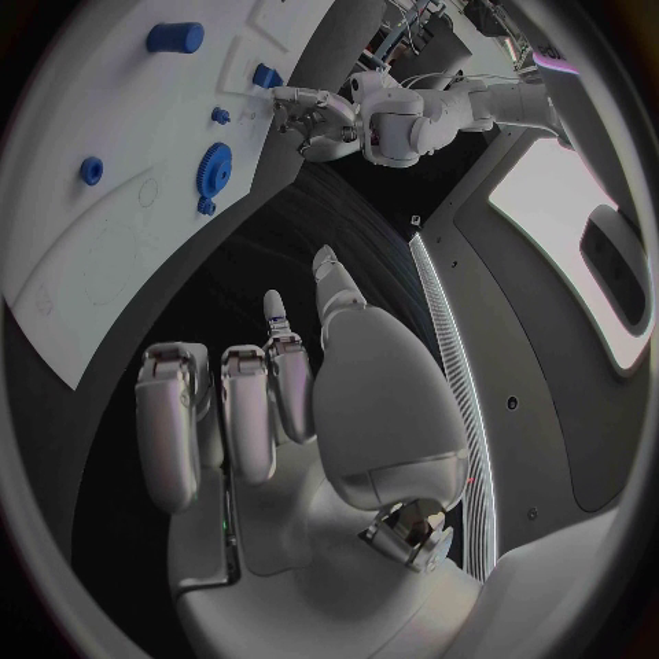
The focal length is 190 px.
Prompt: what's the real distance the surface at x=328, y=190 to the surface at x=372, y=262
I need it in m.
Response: about 0.92m

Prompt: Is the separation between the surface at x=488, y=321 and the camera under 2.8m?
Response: yes

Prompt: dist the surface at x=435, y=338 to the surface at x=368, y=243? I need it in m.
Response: about 1.03m

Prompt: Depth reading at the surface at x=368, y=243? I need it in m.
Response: about 1.77m

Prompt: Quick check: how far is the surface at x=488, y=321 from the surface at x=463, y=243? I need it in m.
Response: about 0.97m

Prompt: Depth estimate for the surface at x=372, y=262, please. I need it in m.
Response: about 1.59m

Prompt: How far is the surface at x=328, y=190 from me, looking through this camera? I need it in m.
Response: about 1.88m

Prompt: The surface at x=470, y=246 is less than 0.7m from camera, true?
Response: no

